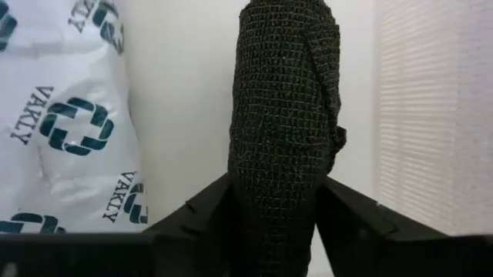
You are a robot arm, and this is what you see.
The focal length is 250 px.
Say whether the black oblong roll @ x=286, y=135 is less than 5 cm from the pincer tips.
yes
